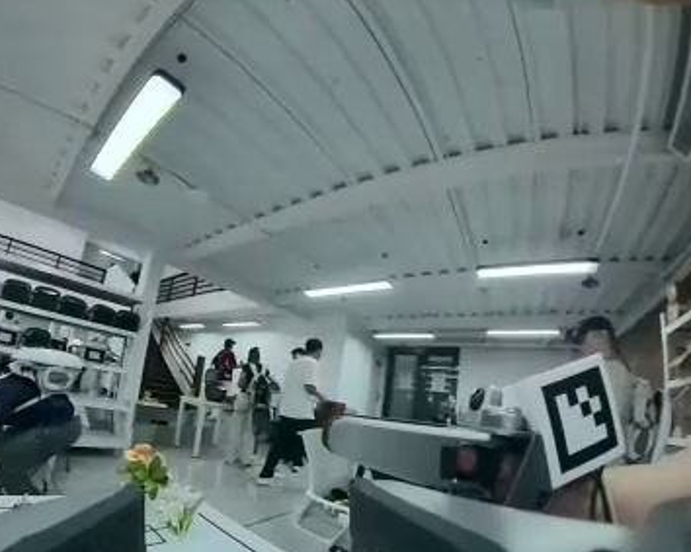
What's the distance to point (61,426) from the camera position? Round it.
Somewhere near 0.9 meters.

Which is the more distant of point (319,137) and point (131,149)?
I think point (319,137).

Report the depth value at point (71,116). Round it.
Its depth is about 1.6 meters.

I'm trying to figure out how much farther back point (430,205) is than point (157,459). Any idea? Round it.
Just about 2.4 meters.

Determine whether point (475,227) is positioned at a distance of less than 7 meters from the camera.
Yes.

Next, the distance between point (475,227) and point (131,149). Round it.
Estimated: 3.0 meters.

